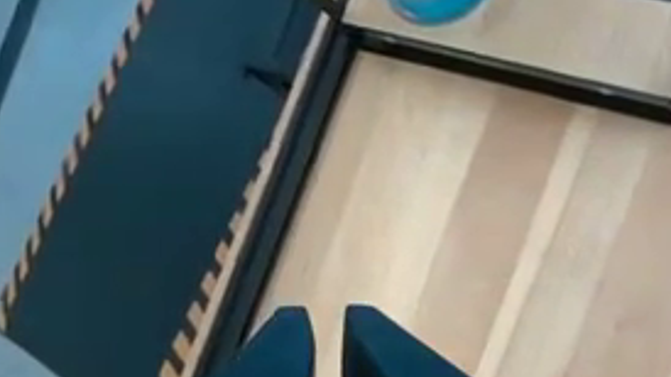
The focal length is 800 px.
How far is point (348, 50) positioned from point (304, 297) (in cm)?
16.7

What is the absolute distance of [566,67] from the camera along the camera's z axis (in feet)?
1.481

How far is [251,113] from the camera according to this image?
1.543 meters

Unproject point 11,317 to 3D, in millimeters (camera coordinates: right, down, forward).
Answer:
(-708, 280, 1653)

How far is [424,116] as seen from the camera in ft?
1.705

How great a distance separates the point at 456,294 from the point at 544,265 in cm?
5.4

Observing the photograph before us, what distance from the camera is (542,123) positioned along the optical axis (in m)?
0.493

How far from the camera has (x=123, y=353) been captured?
1530 millimetres

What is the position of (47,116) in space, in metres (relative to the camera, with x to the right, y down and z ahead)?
(-0.667, -0.167, 1.774)

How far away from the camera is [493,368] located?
0.473 meters

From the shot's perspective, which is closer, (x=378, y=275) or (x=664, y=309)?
(x=664, y=309)

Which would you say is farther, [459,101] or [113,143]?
[113,143]

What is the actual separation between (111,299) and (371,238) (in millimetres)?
1172

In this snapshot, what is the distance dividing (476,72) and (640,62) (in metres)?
0.100

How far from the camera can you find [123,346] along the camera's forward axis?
1534 millimetres

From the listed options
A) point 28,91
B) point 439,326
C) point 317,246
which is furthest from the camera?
point 28,91

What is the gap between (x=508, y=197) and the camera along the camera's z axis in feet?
1.611

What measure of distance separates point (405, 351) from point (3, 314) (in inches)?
69.04

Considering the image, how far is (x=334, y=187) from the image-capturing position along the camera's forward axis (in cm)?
53.1

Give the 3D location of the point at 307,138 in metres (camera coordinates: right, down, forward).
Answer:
(-0.020, -0.034, 0.535)

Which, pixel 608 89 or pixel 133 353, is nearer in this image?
pixel 608 89

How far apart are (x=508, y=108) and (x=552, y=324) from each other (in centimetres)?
13.3

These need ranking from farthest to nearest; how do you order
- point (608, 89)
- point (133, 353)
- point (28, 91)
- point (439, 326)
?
point (28, 91) → point (133, 353) → point (439, 326) → point (608, 89)
